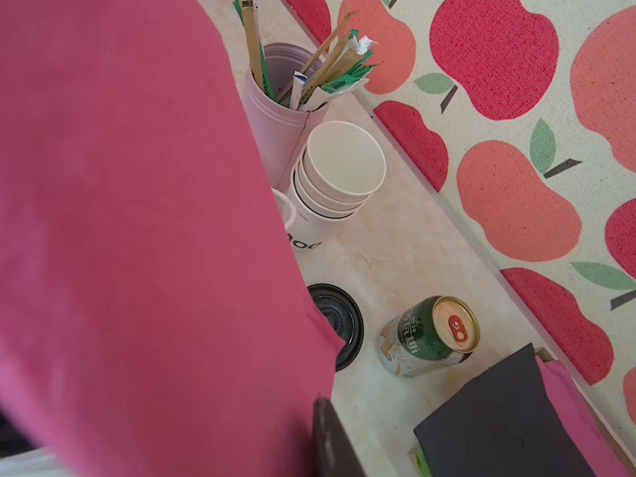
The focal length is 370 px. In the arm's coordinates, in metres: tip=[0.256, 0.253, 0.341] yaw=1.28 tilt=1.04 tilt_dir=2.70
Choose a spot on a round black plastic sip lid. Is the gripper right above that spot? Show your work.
Round black plastic sip lid: at (336, 303)
Spot straight below the gripper: (277, 419)
Gap right in the picture ≈ 0.139 m
Gap up in the picture ≈ 0.125 m
Picture right, in the arm's axes = (cos(yaw), sin(yaw)) = (cos(1.28), sin(1.28)) = (0.287, 0.958)
Picture up, in the arm's axes = (-sin(yaw), cos(yaw)) = (-0.958, 0.287)
Move = gap right × picture right + gap up × picture up = 0.139 × (0.287, 0.958) + 0.125 × (-0.958, 0.287) = (-0.080, 0.169) m
Target = tip + move = (0.256, 0.253) + (-0.080, 0.169) = (0.176, 0.422) m
Length of the move = √((-0.080)² + 0.169²) = 0.187 m
Lined up (within 0.02 m)? 0.187 ≥ 0.02, so no
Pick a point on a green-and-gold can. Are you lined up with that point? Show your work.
Green-and-gold can: at (431, 338)
Spot straight below the gripper: (277, 419)
Gap right in the picture ≈ 0.218 m
Gap up in the picture ≈ 0.084 m
Picture right, in the arm's axes = (cos(yaw), sin(yaw)) = (cos(1.28), sin(1.28)) = (0.287, 0.958)
Picture up, in the arm's axes = (-sin(yaw), cos(yaw)) = (-0.958, 0.287)
Move = gap right × picture right + gap up × picture up = 0.218 × (0.287, 0.958) + 0.084 × (-0.958, 0.287) = (-0.018, 0.233) m
Target = tip + move = (0.256, 0.253) + (-0.018, 0.233) = (0.238, 0.486) m
Length of the move = √((-0.018)² + 0.233²) = 0.234 m
Lined up (within 0.02 m)? 0.234 ≥ 0.02, so no
